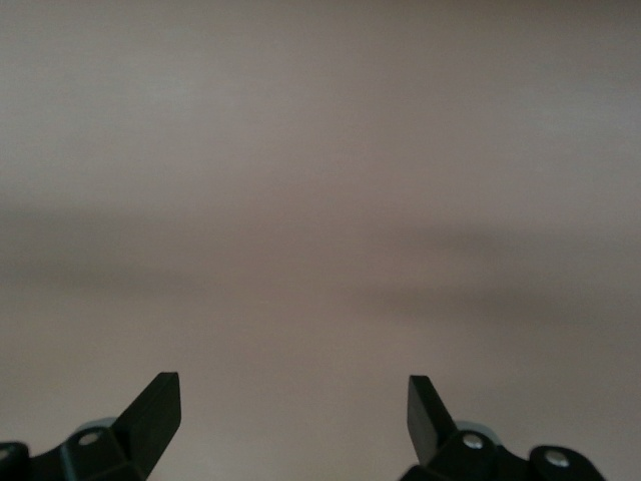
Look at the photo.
**Question:** How long would a straight line from the surface at (155, 218) to the surface at (395, 237) be? Answer in a sentence.
**Answer:** The distance separating the surface at (155, 218) and the surface at (395, 237) is roughly 0.324m.

**Question:** Camera distance of the surface at (113, 361)? Answer in a sentence.
**Answer:** The depth at the surface at (113, 361) is 0.577m.

**Question:** How far from the surface at (231, 296) is the surface at (113, 361)? Answer in a sentence.
**Answer:** The segment joining the surface at (113, 361) and the surface at (231, 296) has a length of 0.216m.

**Question:** Tell me the distance from the viewpoint to the surface at (155, 218). Answer in a sentence.
**Answer:** Measured from the camera, the surface at (155, 218) is 0.526m away.

